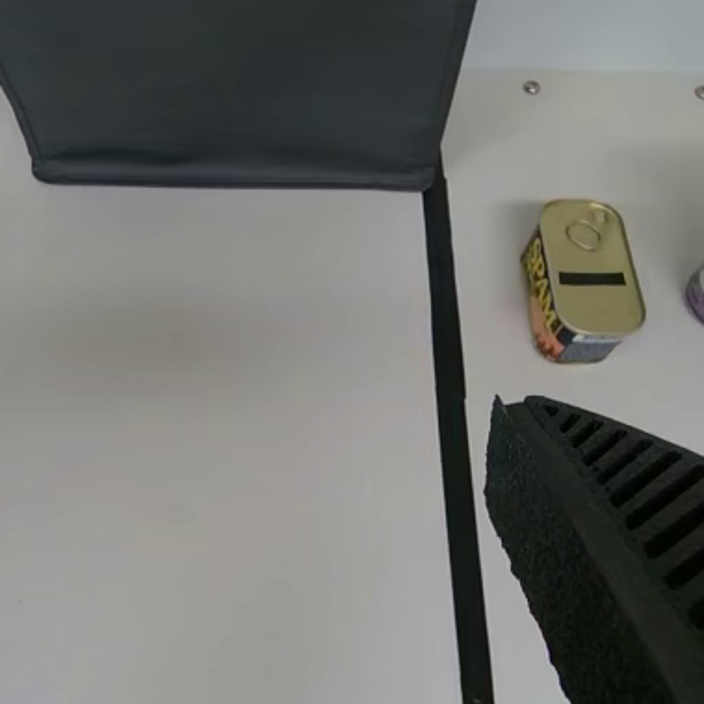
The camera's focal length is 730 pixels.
<question>the small can @ column 584, row 290, width
(Unit: centimeters) Roughly is fine. Write numbers in words.</question>
<answer>Seven centimetres</answer>
<question>Give me the longest visible dimension of the small can @ column 584, row 290. (Unit: centimeters) Roughly is fine. Write numbers in words.</question>
<answer>Eleven centimetres</answer>
